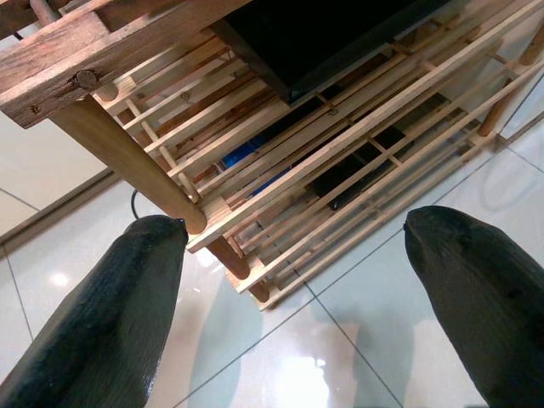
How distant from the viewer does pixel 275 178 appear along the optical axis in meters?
0.350

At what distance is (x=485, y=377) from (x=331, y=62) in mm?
320

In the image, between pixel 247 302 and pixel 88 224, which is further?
pixel 88 224

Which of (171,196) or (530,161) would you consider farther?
(530,161)

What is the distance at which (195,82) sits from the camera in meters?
0.410

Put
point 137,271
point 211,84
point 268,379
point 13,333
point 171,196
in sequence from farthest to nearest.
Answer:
point 13,333
point 268,379
point 211,84
point 171,196
point 137,271

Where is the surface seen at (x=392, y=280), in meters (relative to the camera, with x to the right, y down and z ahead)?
(0.252, 0.168, 0.700)

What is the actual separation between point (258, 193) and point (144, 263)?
24.7 centimetres

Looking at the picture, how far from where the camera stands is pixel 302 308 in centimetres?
70.8

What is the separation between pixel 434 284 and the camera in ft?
0.285

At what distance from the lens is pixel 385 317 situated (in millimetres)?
673

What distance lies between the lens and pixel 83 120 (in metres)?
0.165

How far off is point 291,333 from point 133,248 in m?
0.676

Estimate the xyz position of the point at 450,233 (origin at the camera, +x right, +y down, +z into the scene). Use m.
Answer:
(0.041, 0.008, 0.078)

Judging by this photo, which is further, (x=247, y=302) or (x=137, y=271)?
(x=247, y=302)

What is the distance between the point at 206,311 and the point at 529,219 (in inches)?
27.90

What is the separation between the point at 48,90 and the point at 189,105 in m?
0.284

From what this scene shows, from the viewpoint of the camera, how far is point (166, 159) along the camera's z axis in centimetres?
36.8

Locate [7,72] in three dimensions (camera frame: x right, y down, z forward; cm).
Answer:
(-11.5, -5.6, 14.8)

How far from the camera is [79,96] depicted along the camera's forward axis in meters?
0.149

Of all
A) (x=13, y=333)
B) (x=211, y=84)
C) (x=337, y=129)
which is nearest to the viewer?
(x=337, y=129)

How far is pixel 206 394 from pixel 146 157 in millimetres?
610

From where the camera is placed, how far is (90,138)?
0.178 meters
